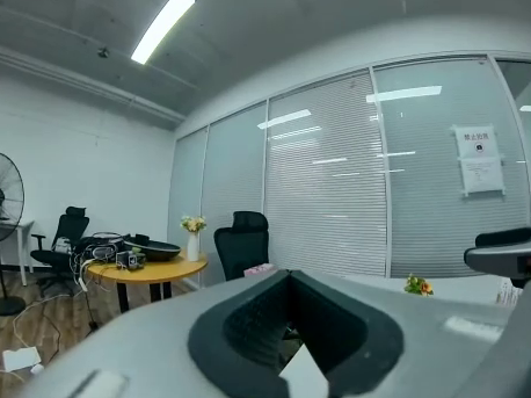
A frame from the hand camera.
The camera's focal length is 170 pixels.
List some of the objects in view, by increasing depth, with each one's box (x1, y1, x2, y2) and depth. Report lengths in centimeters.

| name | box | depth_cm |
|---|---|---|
| colorful flower bouquet | [405, 275, 434, 296] | 50.4 |
| black round tray | [124, 236, 181, 262] | 95.8 |
| white flower vase | [187, 232, 199, 262] | 117.6 |
| colorful flower bouquet | [181, 216, 206, 233] | 118.2 |
| black office chair | [213, 211, 269, 281] | 129.4 |

